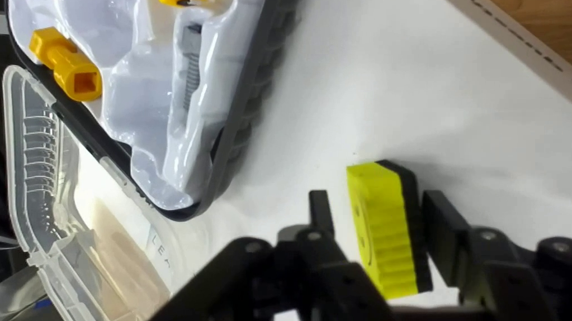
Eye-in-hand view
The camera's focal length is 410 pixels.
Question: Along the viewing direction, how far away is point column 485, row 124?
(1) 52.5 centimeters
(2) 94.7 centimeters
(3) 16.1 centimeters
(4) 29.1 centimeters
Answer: (3)

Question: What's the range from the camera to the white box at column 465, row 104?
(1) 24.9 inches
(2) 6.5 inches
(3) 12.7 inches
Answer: (2)

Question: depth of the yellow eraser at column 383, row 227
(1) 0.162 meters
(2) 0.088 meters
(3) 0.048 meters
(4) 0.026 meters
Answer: (1)

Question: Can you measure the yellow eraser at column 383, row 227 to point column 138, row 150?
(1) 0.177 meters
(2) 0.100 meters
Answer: (1)

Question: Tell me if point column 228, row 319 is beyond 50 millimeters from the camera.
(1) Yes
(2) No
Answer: (1)

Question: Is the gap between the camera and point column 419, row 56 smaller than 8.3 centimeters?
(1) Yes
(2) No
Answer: (2)

